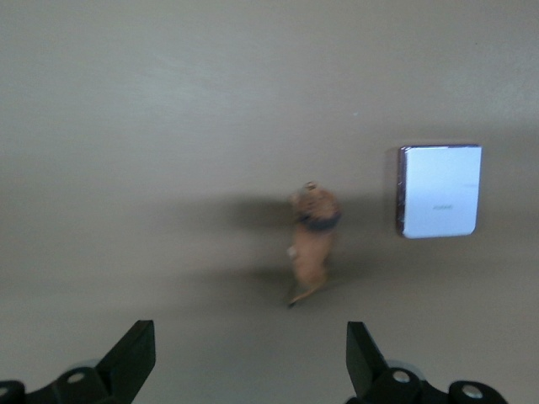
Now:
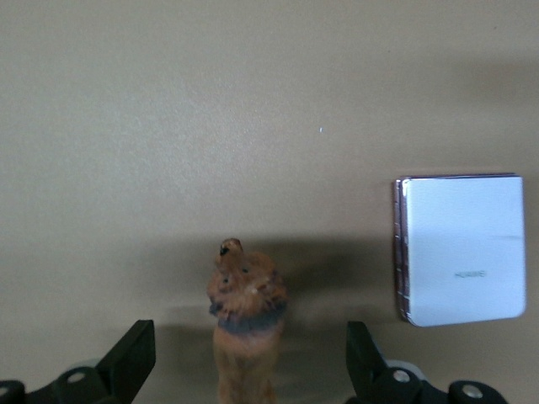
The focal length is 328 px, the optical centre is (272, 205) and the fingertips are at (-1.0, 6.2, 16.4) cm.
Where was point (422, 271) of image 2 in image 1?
[413, 205]
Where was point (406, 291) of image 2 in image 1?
[402, 218]
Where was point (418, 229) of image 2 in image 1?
[413, 179]
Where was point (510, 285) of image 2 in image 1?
[467, 214]
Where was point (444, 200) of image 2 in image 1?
[431, 162]
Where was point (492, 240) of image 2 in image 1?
[459, 187]
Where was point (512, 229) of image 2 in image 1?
[472, 180]
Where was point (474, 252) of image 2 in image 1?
[447, 194]
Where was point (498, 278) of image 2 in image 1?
[460, 210]
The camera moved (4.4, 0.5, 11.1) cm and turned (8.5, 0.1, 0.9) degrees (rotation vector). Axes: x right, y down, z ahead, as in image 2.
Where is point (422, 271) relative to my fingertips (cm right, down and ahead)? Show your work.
In image 1: (413, 205)
Lens distortion: small
With the camera's turn undone = (413, 205) rotated by (-8.5, -0.1, -0.9) degrees = (414, 252)
Disparity in y = 252 − 271 = -19 px
Pixels from centre = 252 − 205 = 47 px
Depth = (focal length × move down − pixels from centre × move ahead) / disparity = (328 × 0.5 − 47 × 11.1) / (-19) = (164 − 521.7) / (-19) = -357.7 / (-19) = 18.8 cm
Right of the camera = (x − centre x) × depth / focal length = (422 − 272) × 18.8 / 328 = 8.6 cm
Down from the camera = (y − centre y) × depth / focal length = (271 − 205) × 18.8 / 328 = 3.8 cm
From the fingertips = (right, down, depth) − fingertips = (8.6, 3.8, 18.8) − (-1.0, 6.2, 16.4) = (9.6, -2.4, 2.4) cm
Would the fingertips close on that exact spot? no
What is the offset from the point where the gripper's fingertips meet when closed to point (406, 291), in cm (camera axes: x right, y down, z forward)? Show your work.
In image 1: (402, 218)
Lens distortion: small
With the camera's turn undone = (402, 218) rotated by (-8.5, -0.1, -0.9) degrees = (404, 265)
Disparity in y = 265 − 291 = -26 px
Pixels from centre = 265 − 205 = 60 px
Depth = (focal length × move down − pixels from centre × move ahead) / disparity = (328 × 0.5 − 60 × 11.1) / (-26) = (164 − 666) / (-26) = -502 / (-26) = 19.3 cm
Right of the camera = (x − centre x) × depth / focal length = (406 − 272) × 19.3 / 328 = 7.9 cm
Down from the camera = (y − centre y) × depth / focal length = (291 − 205) × 19.3 / 328 = 5.1 cm
From the fingertips = (right, down, depth) − fingertips = (7.9, 5.1, 19.3) − (-1.0, 6.2, 16.4) = (8.9, -1.1, 2.9) cm
Would the fingertips close on that exact spot? no
